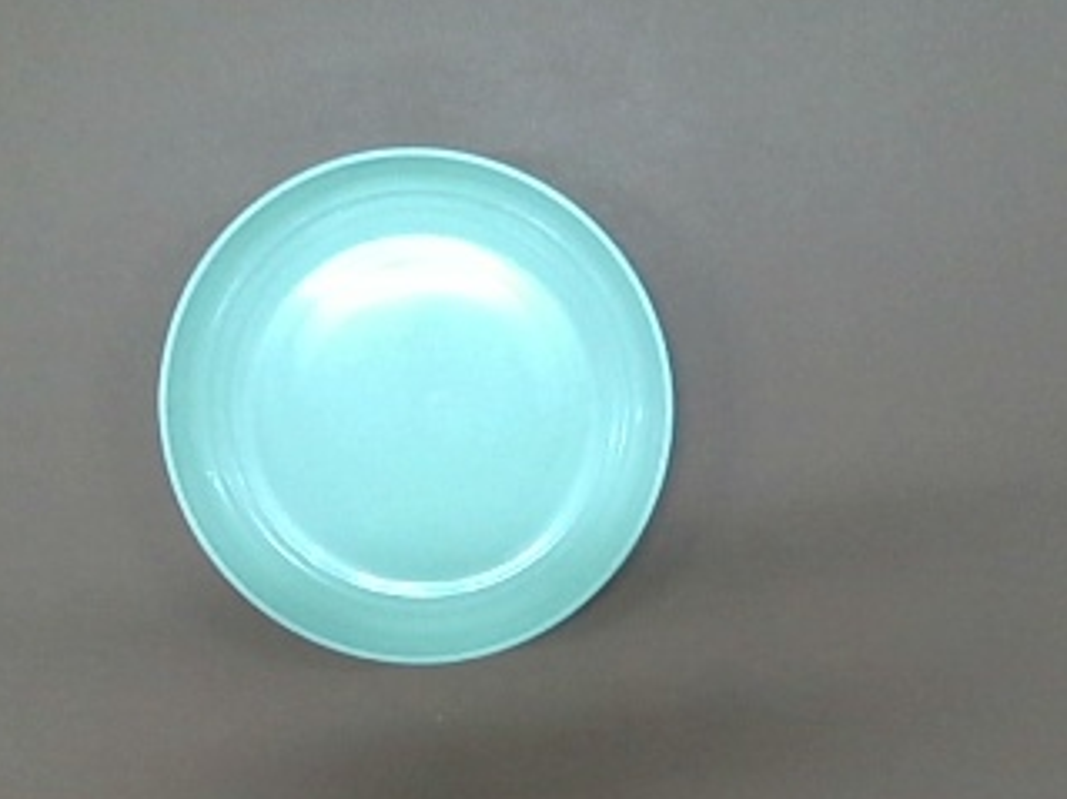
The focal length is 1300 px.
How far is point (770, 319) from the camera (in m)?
0.51
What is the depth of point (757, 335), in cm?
51.0
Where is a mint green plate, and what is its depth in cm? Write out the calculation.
Position in the image: (416, 379)
Opposite edges: (416, 148), (416, 660)
Span in the image = 660 − 148 = 512 px
Actual span ≈ 19.6 cm
Depth = focal length × actual span / span in the image = 1300 × 19.6 / 512 = 49.8 cm
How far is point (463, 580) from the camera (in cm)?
52.5
